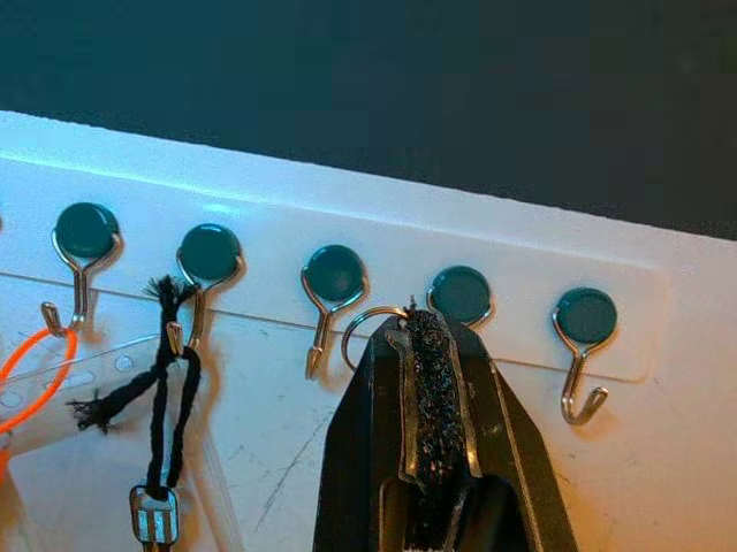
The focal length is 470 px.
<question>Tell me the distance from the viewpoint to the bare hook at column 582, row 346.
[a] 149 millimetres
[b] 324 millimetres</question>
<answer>a</answer>
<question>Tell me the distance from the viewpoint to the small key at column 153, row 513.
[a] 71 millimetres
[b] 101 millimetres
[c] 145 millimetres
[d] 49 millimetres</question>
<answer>c</answer>
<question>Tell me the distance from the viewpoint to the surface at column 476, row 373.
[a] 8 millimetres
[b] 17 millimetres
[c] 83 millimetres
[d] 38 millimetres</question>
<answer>c</answer>
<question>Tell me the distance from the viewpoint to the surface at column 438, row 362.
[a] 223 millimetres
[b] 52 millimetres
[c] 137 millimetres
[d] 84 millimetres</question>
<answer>d</answer>
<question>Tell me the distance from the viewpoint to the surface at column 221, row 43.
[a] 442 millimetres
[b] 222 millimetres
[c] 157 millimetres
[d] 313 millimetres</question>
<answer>c</answer>
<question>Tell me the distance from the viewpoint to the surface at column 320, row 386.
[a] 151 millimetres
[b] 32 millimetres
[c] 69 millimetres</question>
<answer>a</answer>
